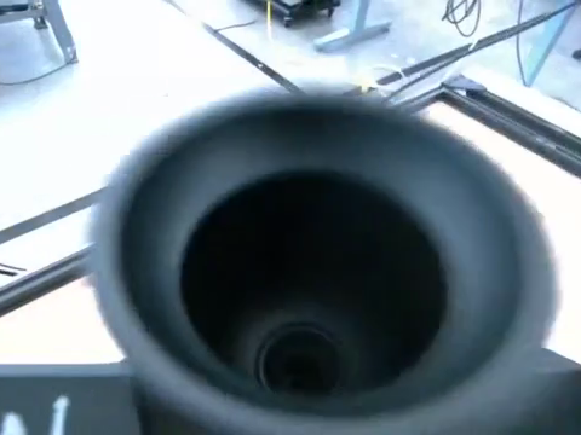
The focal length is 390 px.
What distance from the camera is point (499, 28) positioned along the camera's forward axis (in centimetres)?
309.9

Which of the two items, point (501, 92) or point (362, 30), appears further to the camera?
point (362, 30)

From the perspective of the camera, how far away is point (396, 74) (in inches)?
103.38

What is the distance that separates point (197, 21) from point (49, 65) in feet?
3.677

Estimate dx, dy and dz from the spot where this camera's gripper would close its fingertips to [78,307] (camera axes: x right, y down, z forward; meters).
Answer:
(-0.223, 0.071, 0.280)

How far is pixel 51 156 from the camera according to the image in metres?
1.803

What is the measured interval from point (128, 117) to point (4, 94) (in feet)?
2.357

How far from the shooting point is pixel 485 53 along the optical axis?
2927 mm

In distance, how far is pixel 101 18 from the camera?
9.349ft

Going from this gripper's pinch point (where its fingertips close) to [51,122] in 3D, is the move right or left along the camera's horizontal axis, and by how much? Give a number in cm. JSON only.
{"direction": "left", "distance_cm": 123.1}

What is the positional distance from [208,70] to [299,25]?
0.979 meters

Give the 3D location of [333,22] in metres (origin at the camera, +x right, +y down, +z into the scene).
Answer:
(0.339, -1.542, 3.100)

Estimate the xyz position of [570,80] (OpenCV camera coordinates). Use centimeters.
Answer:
(195.1, -95.6, 272.7)

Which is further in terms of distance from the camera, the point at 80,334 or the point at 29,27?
the point at 29,27

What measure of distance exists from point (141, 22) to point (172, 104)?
1.153 metres

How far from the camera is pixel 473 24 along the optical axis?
2.991 metres

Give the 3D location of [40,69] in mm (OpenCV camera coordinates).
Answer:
(-1486, -881, 2307)

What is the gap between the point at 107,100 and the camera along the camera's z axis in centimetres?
215.5

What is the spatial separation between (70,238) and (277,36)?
6.937 feet

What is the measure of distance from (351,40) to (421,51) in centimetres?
52.3

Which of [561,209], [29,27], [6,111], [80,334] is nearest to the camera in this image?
[80,334]

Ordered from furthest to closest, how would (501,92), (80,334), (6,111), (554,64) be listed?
(554,64), (6,111), (501,92), (80,334)

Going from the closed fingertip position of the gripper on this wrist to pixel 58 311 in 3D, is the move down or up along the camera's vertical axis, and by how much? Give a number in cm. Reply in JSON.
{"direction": "down", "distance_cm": 7.3}

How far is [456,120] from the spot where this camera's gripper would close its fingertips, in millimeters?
647

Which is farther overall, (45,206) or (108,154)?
(108,154)

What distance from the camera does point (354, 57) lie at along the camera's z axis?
108.24 inches

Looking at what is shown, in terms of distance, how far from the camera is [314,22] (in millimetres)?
3076
